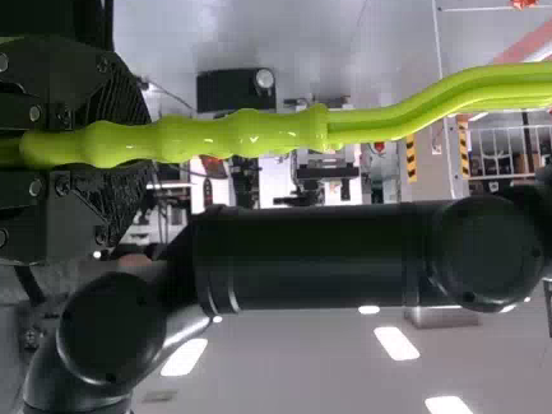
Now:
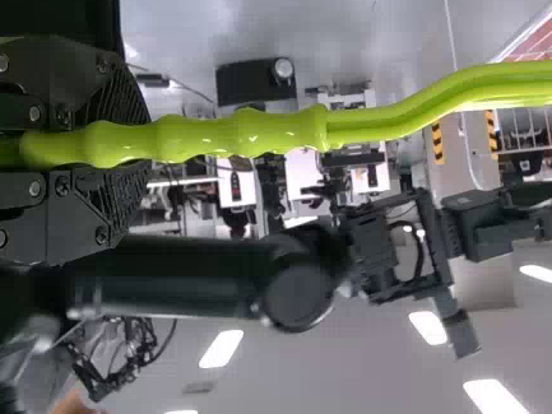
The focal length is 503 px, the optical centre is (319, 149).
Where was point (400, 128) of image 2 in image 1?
moved
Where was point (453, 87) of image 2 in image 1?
moved
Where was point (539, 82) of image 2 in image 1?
moved
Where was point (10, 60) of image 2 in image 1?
on the gripper
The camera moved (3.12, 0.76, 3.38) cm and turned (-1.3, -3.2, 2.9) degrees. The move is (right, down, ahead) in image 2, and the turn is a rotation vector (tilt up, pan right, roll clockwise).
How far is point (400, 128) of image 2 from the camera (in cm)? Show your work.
Match in image 1: it moved, so can't triangulate
Depth by eye ≈ 16.6 cm
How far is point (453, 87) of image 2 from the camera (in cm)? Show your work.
Match in image 1: it moved, so can't triangulate
Depth by eye ≈ 16.4 cm
